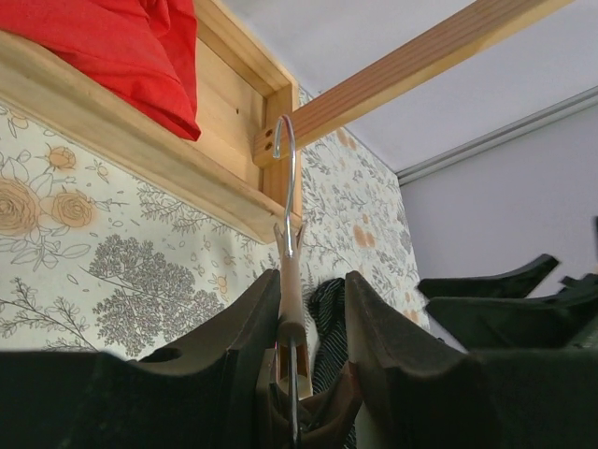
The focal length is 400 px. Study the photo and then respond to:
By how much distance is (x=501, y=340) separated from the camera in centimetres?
26.8

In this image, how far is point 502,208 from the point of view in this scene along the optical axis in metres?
0.849

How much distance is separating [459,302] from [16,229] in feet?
0.973

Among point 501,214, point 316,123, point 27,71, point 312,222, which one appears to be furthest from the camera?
point 501,214

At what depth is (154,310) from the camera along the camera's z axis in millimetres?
319

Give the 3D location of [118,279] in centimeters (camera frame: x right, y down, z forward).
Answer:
(-13.4, 4.1, 30.3)

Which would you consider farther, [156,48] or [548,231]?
[548,231]

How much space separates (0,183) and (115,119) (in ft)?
0.269

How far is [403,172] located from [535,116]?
316 mm

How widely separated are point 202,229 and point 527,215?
0.711 m

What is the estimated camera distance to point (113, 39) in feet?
1.003

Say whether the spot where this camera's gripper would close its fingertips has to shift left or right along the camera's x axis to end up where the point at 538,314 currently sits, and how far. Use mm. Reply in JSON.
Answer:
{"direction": "right", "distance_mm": 157}

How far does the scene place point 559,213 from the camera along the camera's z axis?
77.6 cm

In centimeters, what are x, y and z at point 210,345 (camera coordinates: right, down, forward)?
(-1.8, 2.4, 8.2)

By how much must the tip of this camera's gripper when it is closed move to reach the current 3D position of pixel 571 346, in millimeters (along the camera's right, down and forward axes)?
(170, 58, 97)

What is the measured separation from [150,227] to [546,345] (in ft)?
1.023

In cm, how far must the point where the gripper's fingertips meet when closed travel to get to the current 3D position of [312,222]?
41.2

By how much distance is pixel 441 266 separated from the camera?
2.918 ft

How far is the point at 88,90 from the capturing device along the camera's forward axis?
0.277 meters

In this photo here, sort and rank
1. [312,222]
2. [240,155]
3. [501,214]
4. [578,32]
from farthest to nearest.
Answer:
[501,214]
[578,32]
[312,222]
[240,155]

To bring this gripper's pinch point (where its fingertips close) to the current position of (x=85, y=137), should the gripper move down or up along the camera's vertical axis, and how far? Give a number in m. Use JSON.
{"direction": "up", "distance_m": 0.085}

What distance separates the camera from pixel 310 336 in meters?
0.468

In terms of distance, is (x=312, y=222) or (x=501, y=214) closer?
(x=312, y=222)

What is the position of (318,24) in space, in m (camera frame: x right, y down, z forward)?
(0.030, -0.305, 0.612)

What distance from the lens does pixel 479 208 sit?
879mm

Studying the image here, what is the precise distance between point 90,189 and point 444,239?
2.540ft
